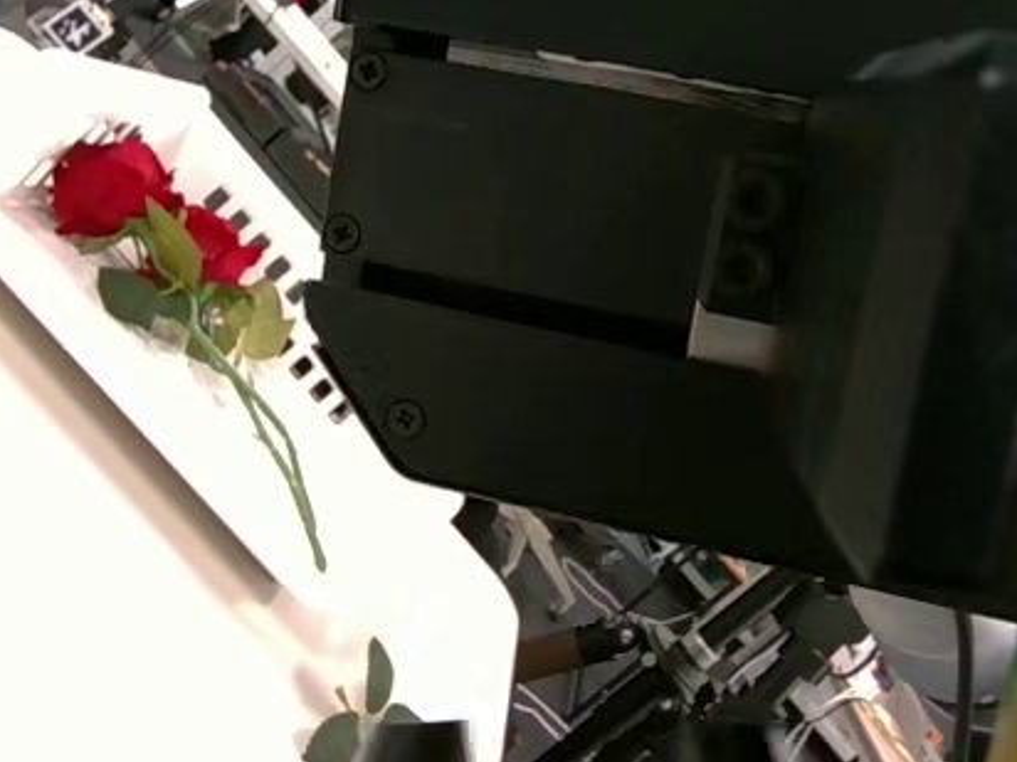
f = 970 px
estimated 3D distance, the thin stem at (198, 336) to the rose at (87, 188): 5 inches
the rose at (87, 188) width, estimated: 3 inches
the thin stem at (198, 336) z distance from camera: 26 inches
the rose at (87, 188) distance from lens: 25 inches
